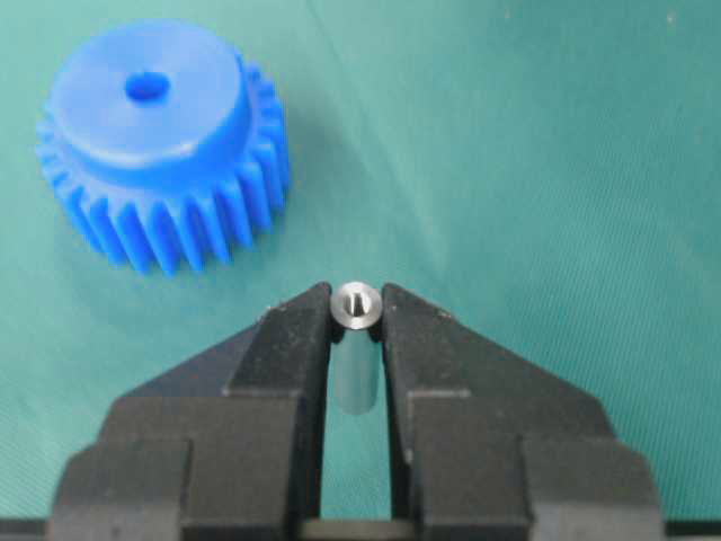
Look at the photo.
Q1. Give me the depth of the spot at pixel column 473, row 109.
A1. The spot at pixel column 473, row 109 sits about 0.282 m away.

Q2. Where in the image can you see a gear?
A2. column 158, row 147

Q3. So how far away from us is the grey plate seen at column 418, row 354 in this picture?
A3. No grey plate in view, so I can't say.

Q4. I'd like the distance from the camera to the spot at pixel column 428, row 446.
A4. Approximately 0.088 m.

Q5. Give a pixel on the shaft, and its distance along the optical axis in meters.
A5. column 357, row 301, 0.143 m

